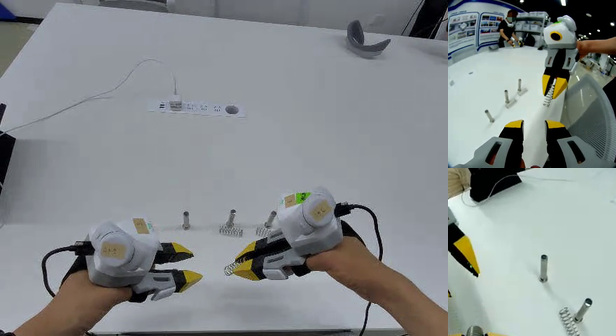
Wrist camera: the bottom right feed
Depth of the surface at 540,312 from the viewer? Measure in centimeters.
24 centimeters

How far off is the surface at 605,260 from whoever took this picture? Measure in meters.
0.31 meters

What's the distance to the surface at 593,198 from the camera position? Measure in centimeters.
50 centimeters

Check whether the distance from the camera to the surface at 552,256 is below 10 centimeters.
nope

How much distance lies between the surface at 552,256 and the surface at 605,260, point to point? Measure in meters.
0.12 meters

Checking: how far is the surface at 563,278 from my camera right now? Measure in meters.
0.29 meters

